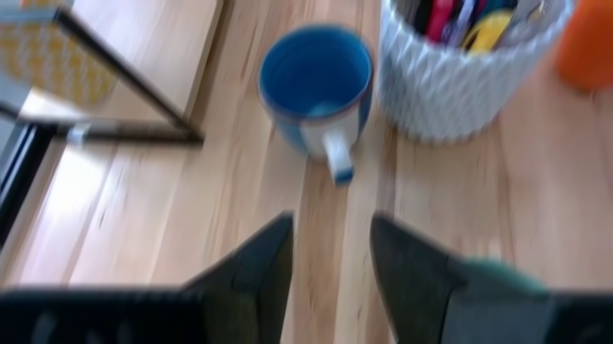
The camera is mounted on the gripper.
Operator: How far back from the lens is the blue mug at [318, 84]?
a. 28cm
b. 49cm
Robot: a. 28cm
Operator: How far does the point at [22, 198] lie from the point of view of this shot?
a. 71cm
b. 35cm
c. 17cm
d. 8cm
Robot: b. 35cm
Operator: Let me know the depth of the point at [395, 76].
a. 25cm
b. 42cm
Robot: a. 25cm
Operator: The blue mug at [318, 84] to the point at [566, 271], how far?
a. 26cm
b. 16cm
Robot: a. 26cm
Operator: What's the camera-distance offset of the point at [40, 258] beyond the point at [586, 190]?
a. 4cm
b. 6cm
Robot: b. 6cm
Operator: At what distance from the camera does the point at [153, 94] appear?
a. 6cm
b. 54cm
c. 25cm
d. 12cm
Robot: c. 25cm
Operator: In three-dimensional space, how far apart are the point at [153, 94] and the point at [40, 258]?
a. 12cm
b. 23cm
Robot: b. 23cm
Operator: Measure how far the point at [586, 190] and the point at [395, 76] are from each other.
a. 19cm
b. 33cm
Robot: a. 19cm
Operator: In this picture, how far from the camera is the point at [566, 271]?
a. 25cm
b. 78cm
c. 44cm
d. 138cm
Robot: a. 25cm
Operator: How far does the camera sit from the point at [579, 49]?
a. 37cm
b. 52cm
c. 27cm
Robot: c. 27cm
